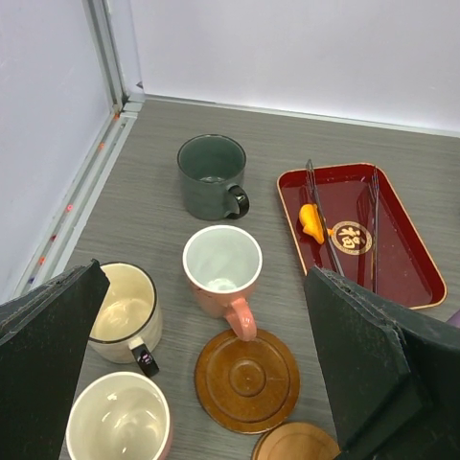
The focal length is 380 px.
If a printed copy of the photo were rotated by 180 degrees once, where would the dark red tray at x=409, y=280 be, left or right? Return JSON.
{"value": "left"}
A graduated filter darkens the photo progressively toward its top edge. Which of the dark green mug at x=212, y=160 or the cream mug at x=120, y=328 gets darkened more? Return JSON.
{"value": "the dark green mug"}
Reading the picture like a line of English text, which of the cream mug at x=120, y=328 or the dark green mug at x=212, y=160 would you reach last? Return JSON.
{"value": "the dark green mug"}
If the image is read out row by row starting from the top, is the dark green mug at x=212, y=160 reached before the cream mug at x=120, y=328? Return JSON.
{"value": "yes"}
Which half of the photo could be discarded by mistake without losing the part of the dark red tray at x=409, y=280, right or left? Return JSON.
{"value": "left"}
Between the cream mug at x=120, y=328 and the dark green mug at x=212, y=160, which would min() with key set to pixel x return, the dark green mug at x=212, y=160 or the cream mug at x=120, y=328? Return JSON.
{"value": "the cream mug"}
